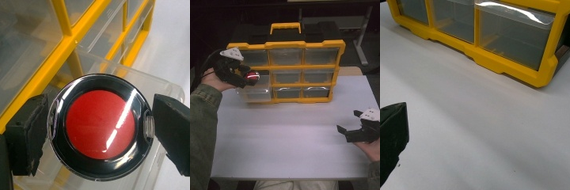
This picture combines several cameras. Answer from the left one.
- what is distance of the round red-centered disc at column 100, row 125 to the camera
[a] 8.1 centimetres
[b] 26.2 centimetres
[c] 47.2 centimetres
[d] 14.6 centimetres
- a
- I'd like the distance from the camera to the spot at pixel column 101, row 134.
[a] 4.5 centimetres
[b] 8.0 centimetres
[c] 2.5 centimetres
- b
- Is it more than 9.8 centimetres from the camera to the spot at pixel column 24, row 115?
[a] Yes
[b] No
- b
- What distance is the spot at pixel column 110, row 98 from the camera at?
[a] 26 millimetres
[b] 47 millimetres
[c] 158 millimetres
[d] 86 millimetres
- d
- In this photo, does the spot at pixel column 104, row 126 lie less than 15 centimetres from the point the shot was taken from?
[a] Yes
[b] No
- a
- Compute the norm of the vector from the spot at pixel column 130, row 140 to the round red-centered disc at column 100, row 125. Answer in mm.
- 16 millimetres
